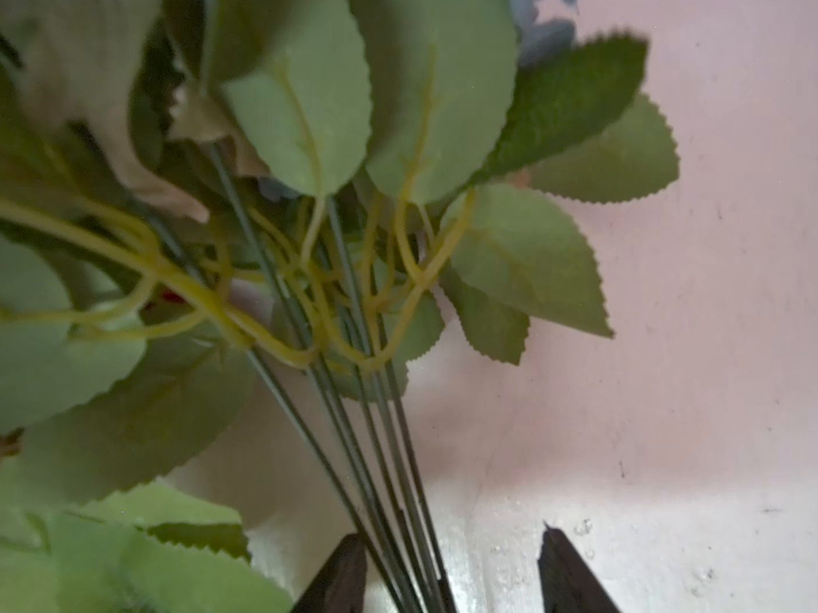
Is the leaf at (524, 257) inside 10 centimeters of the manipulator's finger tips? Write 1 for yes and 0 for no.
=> 1
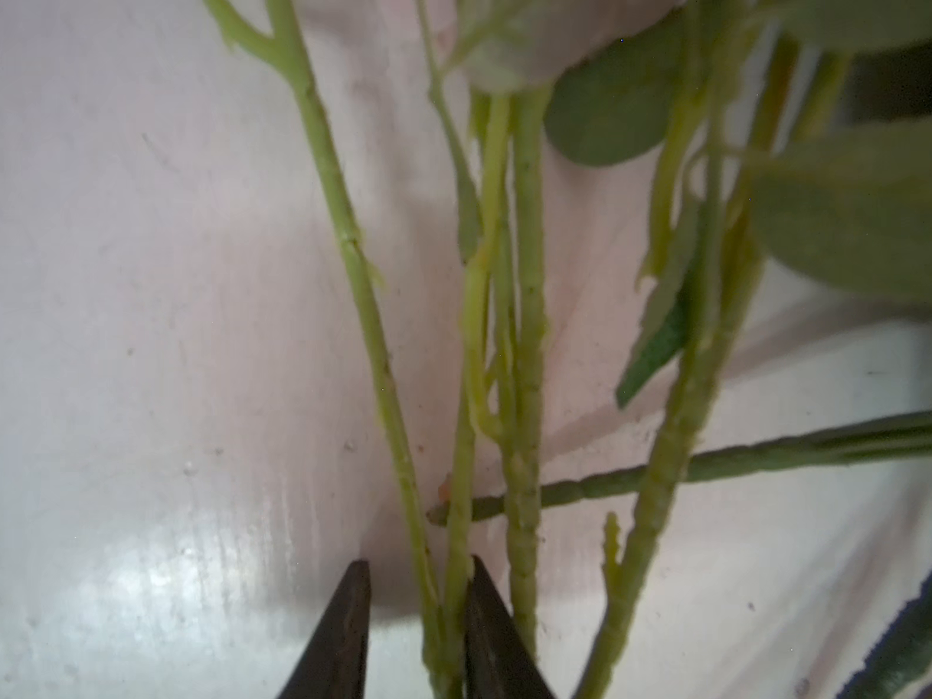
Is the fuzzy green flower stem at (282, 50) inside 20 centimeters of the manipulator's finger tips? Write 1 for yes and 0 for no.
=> 1
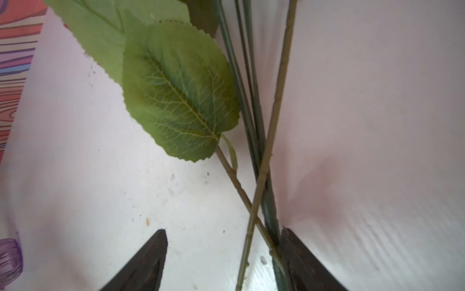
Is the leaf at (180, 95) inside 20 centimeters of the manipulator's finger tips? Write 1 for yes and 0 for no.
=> 1
